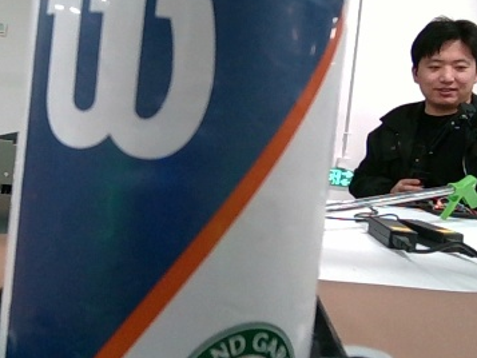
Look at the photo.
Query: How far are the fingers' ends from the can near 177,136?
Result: roughly 9.5 cm
